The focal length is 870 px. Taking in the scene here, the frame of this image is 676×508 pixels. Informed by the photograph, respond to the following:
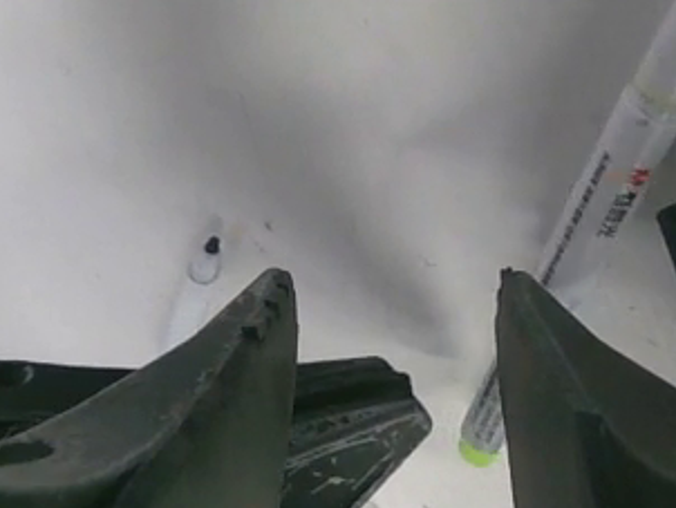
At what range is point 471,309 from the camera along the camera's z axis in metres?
0.18

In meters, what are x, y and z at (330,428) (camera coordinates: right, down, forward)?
(-0.001, 0.032, 0.166)

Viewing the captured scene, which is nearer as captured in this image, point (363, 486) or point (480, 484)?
point (363, 486)

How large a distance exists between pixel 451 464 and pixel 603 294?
78 millimetres

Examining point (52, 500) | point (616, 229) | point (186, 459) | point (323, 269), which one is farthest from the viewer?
point (323, 269)

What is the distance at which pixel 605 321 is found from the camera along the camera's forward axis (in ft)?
0.52

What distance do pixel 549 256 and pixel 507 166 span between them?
1.8 centimetres

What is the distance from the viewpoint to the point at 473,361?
191mm

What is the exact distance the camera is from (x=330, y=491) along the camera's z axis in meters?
0.17

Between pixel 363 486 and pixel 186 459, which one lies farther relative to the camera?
pixel 363 486

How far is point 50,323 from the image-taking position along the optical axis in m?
0.37

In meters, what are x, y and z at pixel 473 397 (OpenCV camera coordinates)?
(0.031, 0.032, 0.196)

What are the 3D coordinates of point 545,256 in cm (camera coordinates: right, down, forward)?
(3.8, 0.0, 15.7)

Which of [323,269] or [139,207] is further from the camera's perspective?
[139,207]

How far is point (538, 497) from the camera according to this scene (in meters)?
0.10

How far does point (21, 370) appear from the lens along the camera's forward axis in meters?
0.15

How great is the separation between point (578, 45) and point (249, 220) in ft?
0.37

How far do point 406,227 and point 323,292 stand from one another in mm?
41

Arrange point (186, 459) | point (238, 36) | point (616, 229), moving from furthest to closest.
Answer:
point (238, 36) → point (616, 229) → point (186, 459)

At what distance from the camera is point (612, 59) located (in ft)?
0.42

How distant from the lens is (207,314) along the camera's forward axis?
262 millimetres

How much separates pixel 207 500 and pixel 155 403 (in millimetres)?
13

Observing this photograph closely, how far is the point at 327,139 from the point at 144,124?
70mm
